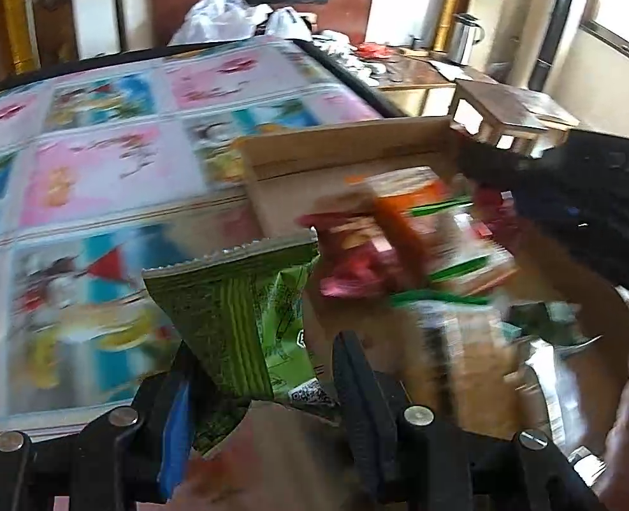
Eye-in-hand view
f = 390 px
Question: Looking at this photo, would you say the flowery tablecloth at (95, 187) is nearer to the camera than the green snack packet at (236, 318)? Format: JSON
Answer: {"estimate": false}

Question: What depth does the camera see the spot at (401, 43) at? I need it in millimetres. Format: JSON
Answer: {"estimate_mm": 1959}

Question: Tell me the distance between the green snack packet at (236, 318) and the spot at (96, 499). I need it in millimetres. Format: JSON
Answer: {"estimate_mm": 58}

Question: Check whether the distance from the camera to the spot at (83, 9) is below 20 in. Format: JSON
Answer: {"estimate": false}

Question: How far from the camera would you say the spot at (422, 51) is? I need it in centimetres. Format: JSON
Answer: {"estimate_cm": 196.3}

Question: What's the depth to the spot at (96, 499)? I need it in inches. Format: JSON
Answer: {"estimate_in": 1.9}

